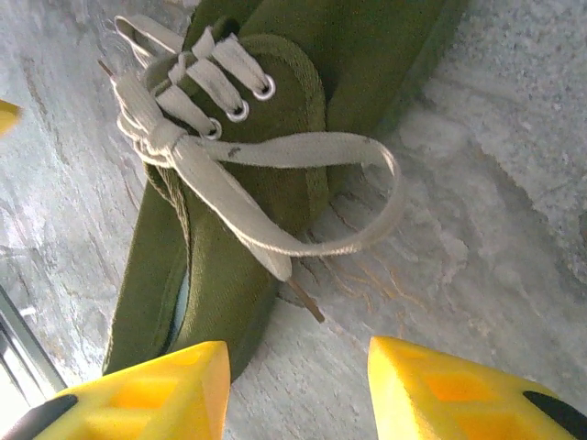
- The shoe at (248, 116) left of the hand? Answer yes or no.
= yes
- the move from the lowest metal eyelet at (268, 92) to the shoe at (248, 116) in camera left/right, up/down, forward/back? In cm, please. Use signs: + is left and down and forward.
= [0.6, 0.7, 0.2]
